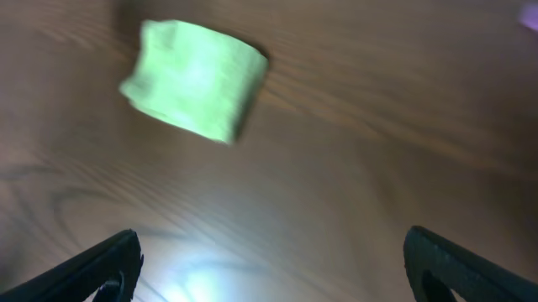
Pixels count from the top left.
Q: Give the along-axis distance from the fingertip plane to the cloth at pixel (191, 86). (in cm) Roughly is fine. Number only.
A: 26
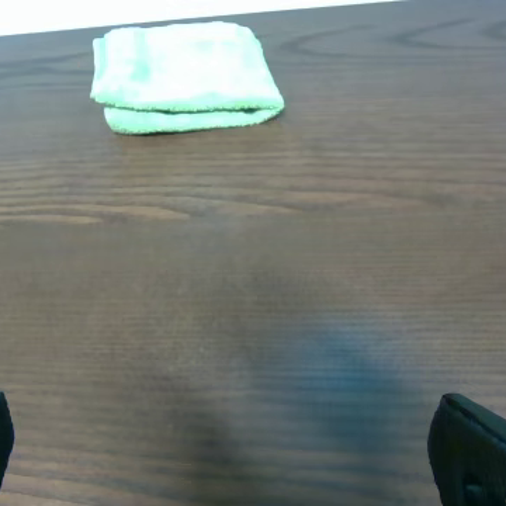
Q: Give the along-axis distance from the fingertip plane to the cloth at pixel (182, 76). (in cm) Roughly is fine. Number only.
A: 34
